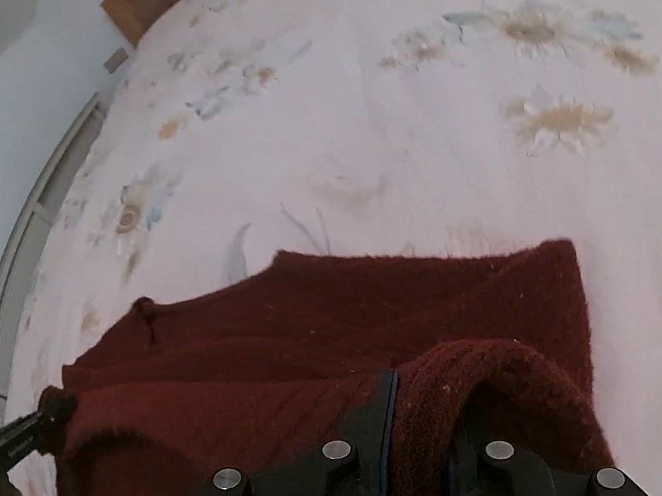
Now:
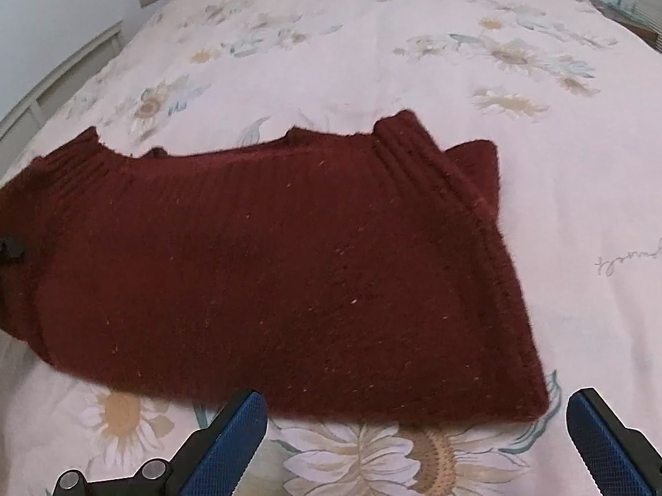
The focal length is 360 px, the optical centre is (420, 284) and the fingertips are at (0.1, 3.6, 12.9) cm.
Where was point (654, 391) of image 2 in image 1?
out of view
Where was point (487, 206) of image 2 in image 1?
[582, 397]
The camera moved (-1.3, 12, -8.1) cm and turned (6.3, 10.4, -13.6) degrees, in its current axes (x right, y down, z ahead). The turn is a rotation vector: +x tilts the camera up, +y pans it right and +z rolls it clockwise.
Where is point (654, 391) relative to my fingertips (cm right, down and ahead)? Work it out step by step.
In image 1: out of view, so can't triangulate
Depth by eye ≈ 18.1 cm
Right of the camera ≈ 14.4 cm
Down from the camera ≈ 6.6 cm
From the fingertips = (right, down, depth) − fingertips = (14.4, 6.6, 18.1) − (0.1, 3.6, 12.9) = (14.3, 3.0, 5.2) cm
Would closing now pinch that exact spot? no
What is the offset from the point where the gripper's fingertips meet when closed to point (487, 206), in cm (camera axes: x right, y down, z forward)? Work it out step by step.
In image 1: (582, 397)
Lens distortion: large, but it mostly cancels out here
Corrected for the turn = (582, 397) rotated by (-6.3, -10.4, 13.6) degrees = (480, 462)
Disparity in y = 462 − 206 = 256 px
Pixels from centre = 462 − 284 = 178 px
Depth = (focal length × move down − pixels from centre × move ahead) ÷ disparity = (360 × 12 − 178 × (-8.1)) ÷ 256 = (4320 − (-1441.8)) ÷ 256 = 5761.8 ÷ 256 = 22.5 cm
Right of the camera ≈ 4.3 cm
Down from the camera ≈ -5.0 cm
From the fingertips = (right, down, depth) − fingertips = (4.3, -5.0, 22.5) − (0.1, 3.6, 12.9) = (4.2, -8.6, 9.6) cm
Would closing now pinch that exact spot? no
